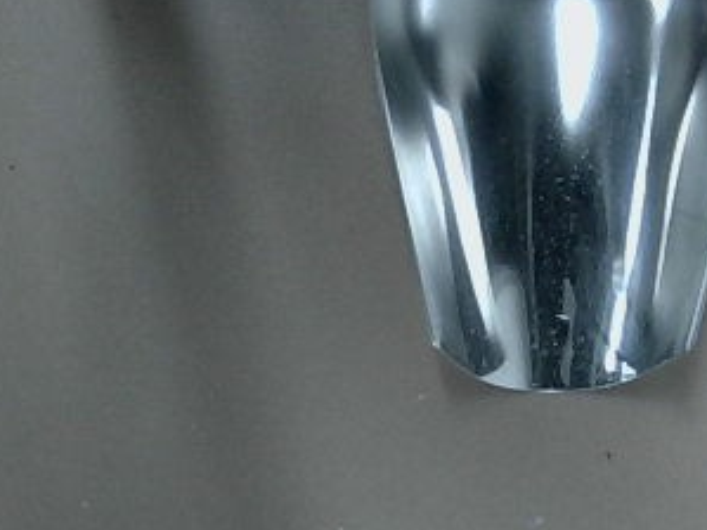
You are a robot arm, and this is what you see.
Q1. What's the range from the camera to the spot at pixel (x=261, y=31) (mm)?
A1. 321

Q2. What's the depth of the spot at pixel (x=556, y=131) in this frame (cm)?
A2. 28.6

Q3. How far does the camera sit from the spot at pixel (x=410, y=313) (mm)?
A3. 311

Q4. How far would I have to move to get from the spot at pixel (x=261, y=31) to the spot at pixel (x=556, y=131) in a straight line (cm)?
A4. 9.2

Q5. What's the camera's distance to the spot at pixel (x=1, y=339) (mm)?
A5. 318

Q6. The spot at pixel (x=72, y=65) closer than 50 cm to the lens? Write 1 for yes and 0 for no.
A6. 1

